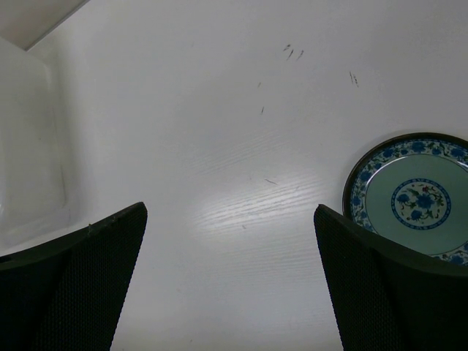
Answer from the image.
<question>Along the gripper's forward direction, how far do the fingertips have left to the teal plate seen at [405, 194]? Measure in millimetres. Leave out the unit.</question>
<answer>98</answer>
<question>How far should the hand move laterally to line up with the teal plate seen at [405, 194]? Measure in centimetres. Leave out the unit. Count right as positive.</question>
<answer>18.0</answer>
